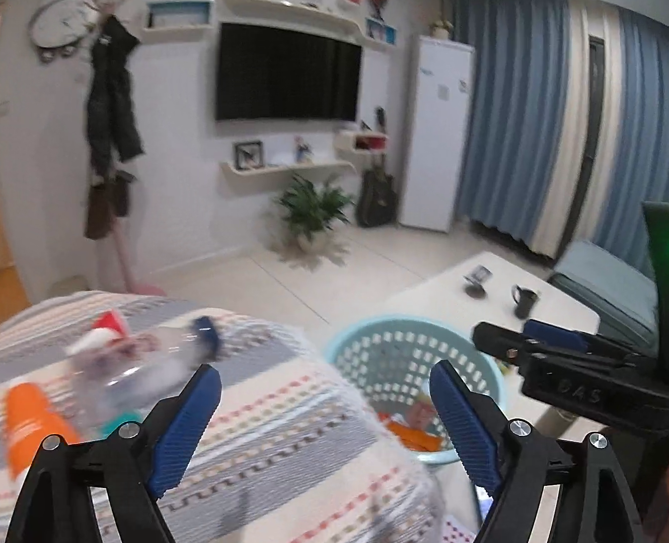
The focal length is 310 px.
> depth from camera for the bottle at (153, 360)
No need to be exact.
23 centimeters
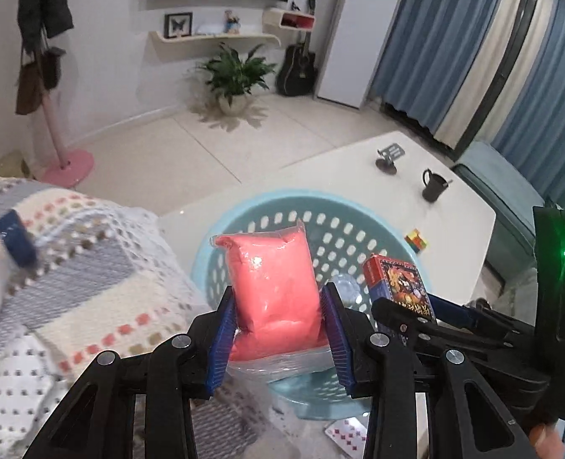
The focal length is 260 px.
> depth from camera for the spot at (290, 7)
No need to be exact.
153 centimeters
